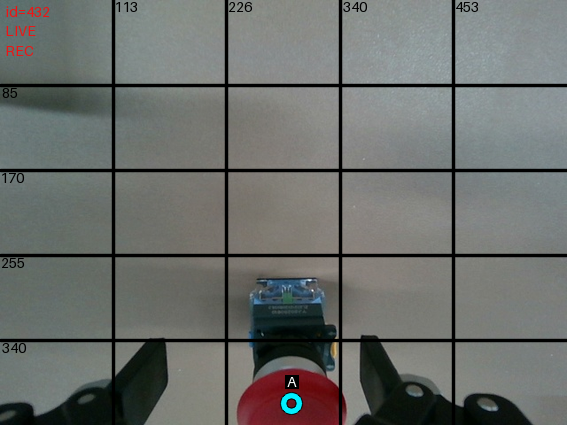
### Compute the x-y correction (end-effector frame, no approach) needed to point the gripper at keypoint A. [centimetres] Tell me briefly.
Approximately 1.2 cm right and 0.0 cm down.

